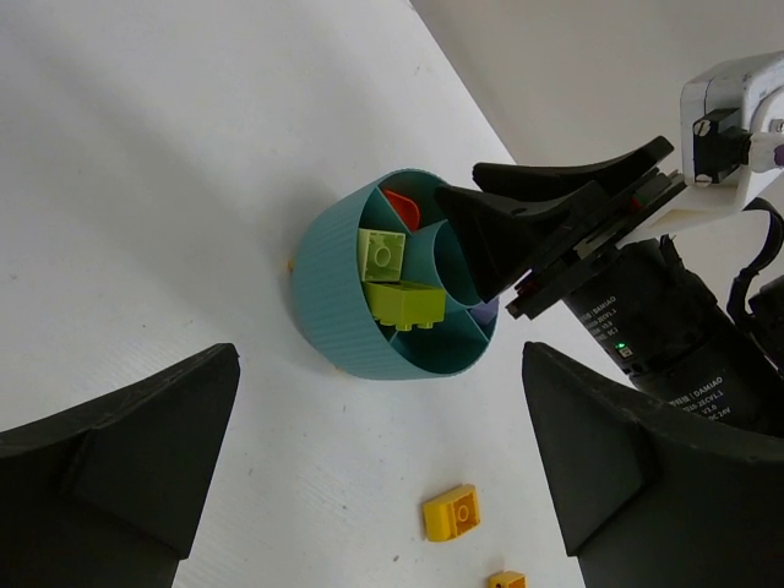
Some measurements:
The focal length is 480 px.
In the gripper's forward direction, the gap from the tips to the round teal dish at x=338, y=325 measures 101 mm.
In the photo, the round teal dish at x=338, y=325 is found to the left of the gripper.
